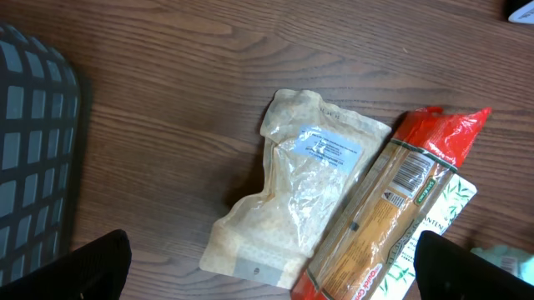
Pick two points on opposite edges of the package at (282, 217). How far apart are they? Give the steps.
True span ≈ 21.8 cm
Endpoints: (254, 279), (335, 106)
Apparent span = √((335 − 254)² + (279 − 106)²) = 191 px
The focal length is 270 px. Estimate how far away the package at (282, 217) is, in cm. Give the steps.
Distance from the camera = focal length × true span / apparent span = 270 × 21.8 / 191 = 30.8 cm
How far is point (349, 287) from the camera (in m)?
0.28
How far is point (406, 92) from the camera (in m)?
0.32
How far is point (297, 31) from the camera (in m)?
0.31
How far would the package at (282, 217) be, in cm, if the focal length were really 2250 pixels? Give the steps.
Distance from the camera = focal length × true span / apparent span = 2250 × 21.8 / 191 = 256.8 cm
